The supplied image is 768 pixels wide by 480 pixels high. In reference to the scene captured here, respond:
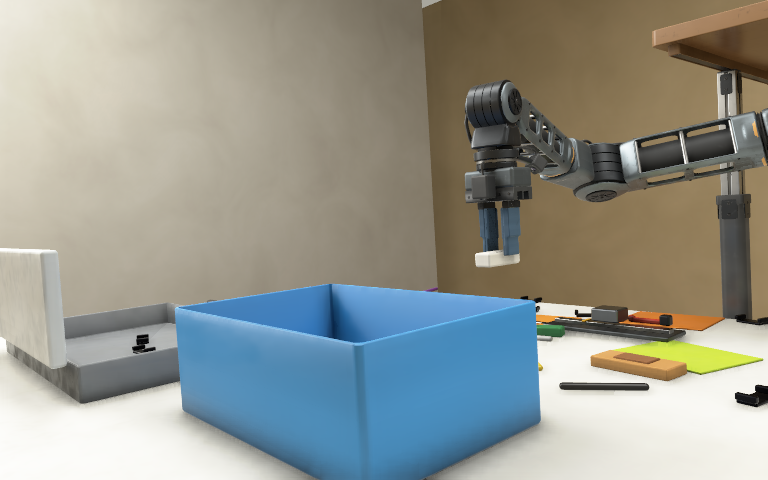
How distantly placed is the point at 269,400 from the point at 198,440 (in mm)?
145

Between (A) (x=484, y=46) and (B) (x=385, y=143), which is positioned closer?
(B) (x=385, y=143)

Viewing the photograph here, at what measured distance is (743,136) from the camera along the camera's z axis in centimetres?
103.4

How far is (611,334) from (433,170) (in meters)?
3.158

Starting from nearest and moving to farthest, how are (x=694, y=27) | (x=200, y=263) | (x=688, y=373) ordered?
(x=688, y=373), (x=694, y=27), (x=200, y=263)

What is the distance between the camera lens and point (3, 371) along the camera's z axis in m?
1.181

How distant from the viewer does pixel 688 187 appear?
296.0 centimetres

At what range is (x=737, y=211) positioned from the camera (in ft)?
4.266

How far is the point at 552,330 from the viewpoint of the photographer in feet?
3.902

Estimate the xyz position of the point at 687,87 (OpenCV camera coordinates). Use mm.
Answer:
(1477, -742, 2929)

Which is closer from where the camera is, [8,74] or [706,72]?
[8,74]

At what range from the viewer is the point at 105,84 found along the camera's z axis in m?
2.541

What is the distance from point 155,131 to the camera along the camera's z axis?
2.680 m

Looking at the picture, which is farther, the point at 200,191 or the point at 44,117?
the point at 200,191

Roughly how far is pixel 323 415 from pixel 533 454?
0.232 metres

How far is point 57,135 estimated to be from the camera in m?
2.419

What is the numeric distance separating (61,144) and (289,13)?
1343 mm

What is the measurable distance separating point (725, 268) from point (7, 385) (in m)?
1.459

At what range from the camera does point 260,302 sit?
3.094ft

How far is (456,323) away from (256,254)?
8.163 ft

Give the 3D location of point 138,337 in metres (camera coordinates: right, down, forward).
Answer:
(-0.561, 0.223, 1.374)

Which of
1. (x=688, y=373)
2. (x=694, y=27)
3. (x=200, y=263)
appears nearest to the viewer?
(x=688, y=373)

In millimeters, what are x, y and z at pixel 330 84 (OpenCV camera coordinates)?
(-295, -857, 3318)
